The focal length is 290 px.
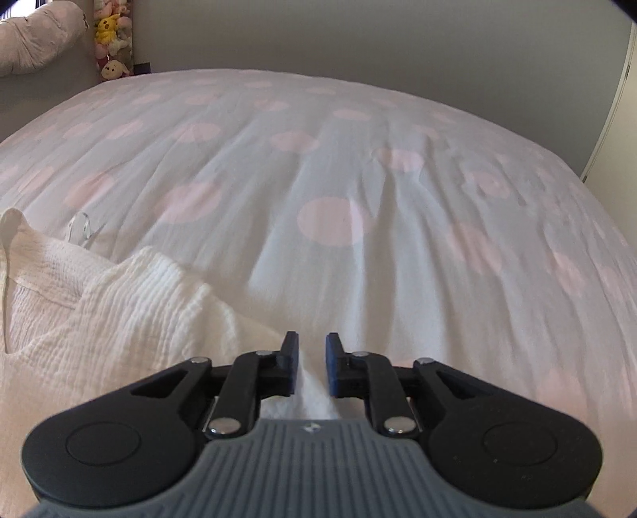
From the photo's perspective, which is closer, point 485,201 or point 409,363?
point 409,363

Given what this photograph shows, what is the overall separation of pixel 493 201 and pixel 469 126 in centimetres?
37.4

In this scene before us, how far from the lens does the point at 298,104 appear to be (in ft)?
1.61

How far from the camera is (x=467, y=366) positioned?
0.18 meters

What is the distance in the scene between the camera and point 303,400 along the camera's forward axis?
142mm

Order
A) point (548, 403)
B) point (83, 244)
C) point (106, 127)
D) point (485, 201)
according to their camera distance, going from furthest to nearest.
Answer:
point (106, 127), point (485, 201), point (83, 244), point (548, 403)

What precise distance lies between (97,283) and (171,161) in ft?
0.72

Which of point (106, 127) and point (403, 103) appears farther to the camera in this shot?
point (403, 103)

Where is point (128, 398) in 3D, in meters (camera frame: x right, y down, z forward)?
(-0.045, 0.031, 0.056)

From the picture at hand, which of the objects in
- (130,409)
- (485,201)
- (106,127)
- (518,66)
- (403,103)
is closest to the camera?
(130,409)

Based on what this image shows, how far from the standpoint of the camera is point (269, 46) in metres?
1.18

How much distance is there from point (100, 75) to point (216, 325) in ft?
6.78

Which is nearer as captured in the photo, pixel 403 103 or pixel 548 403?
pixel 548 403

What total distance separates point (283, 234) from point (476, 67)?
4.804ft

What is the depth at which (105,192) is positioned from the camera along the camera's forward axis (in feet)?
0.88

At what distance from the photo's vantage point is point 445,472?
3.9 cm

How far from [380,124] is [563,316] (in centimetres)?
41.4

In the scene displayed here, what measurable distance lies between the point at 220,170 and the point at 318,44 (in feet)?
4.24

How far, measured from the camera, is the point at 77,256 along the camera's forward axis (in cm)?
17.6

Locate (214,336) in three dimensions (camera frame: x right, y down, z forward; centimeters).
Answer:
(-5.0, 3.4, 14.2)

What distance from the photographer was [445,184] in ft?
1.14

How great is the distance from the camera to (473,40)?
932 millimetres

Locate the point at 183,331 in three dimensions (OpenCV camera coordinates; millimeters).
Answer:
(-66, 32, 138)
